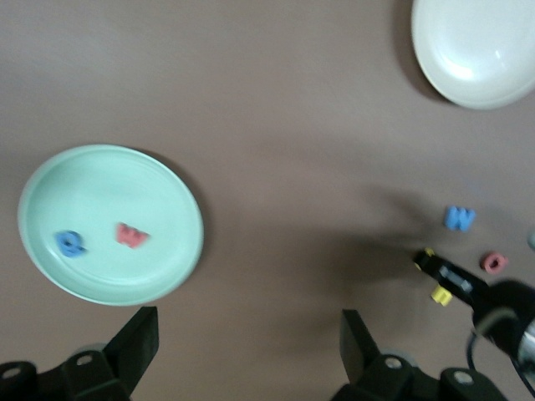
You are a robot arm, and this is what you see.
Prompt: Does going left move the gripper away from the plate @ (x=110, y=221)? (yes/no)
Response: no

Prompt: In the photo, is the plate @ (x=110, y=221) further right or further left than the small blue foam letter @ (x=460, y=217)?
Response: left

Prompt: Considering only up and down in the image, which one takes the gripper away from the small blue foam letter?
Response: down

